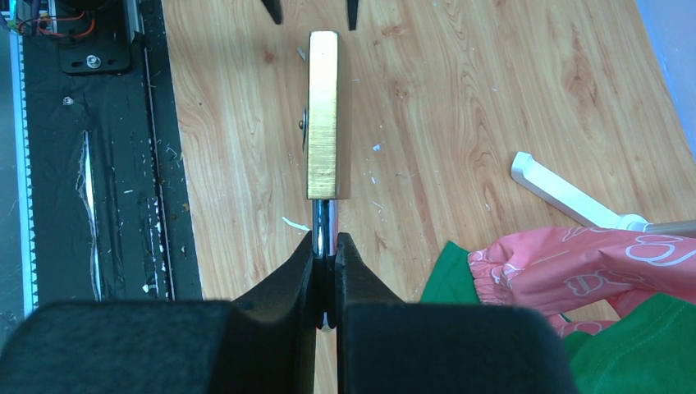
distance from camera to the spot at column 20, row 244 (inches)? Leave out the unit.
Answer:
13.7
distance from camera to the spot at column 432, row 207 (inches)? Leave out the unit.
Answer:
17.1
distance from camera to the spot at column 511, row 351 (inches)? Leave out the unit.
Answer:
1.2
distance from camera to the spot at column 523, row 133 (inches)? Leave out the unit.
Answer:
18.8
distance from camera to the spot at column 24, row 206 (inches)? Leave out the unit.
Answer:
14.0
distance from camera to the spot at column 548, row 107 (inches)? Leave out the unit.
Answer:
19.4
